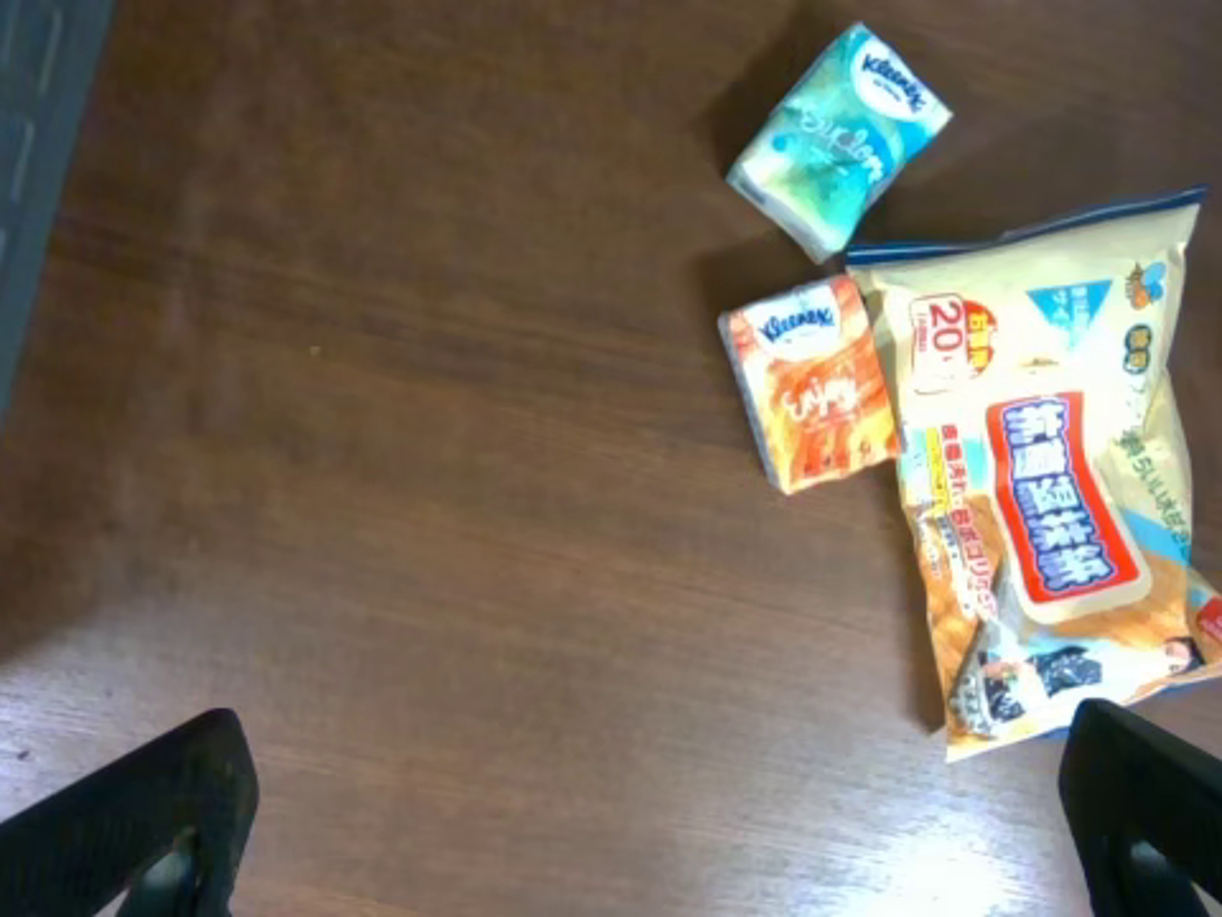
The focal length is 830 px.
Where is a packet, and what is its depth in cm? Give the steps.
Location: (856, 118)
Opposite edges: (774, 219), (902, 67)
Span in the image = sqrt((902 - 774)**2 + (219 - 67)**2) = 199 px
Actual span ~ 7.5 cm
Depth = focal length * actual span / span in the image = 830 * 7.5 / 199 = 31.3 cm
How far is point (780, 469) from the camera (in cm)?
33.1
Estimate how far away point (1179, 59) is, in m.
0.356
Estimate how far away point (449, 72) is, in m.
0.324
